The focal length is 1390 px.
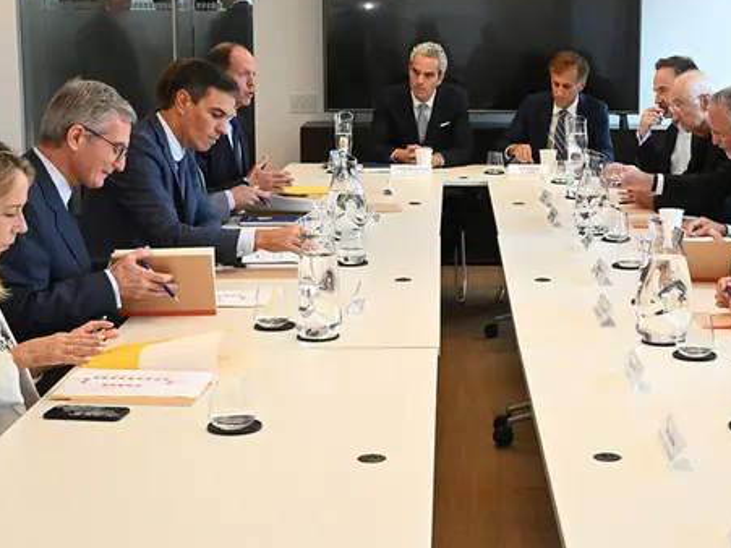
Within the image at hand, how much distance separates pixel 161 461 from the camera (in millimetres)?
2594

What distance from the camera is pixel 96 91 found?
161 inches

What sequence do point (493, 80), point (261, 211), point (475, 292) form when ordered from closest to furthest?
point (261, 211)
point (475, 292)
point (493, 80)

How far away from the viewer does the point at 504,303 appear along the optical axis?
25.9ft

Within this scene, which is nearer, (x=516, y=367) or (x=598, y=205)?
(x=598, y=205)

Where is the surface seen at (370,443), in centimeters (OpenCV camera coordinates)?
(1, 33, 269)

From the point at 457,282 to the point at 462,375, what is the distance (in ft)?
7.28

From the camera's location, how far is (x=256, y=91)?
10318 mm

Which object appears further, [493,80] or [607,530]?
[493,80]

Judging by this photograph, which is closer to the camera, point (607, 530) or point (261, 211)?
point (607, 530)

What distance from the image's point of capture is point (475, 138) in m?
9.79

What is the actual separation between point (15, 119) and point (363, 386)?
27.1 ft

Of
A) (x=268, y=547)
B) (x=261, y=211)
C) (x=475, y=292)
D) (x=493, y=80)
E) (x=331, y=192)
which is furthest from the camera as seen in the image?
(x=493, y=80)

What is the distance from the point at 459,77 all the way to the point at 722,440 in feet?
24.6

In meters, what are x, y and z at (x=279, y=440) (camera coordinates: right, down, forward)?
(-0.17, 0.32, 2.71)

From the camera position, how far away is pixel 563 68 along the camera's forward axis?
7875mm

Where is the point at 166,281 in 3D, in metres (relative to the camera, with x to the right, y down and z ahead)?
(-0.54, 0.02, 3.81)

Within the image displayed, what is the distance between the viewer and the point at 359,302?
3963 millimetres

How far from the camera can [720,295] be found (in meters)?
3.91

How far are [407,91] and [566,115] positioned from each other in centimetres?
108

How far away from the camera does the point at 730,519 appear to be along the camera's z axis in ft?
7.36

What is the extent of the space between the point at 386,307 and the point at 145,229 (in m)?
1.28

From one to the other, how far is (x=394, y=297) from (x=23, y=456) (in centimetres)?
165
